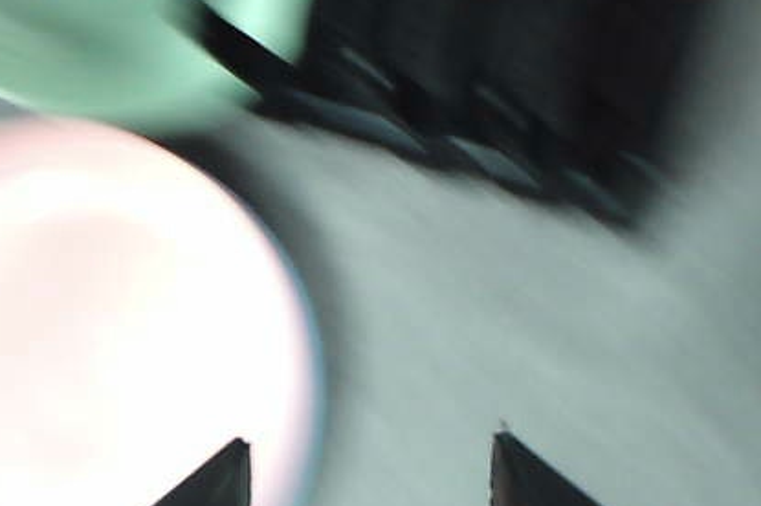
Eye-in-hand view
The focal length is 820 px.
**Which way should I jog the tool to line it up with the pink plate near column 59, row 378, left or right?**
Left.

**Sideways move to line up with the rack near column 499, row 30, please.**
Right 2.0 inches.

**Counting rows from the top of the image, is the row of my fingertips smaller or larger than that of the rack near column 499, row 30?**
Larger.

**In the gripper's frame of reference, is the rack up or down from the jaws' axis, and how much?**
Up 1.6 inches.

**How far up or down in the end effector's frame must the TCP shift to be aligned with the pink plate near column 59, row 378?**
Down 4.0 inches.

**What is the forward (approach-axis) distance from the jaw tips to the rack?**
8.8 inches.

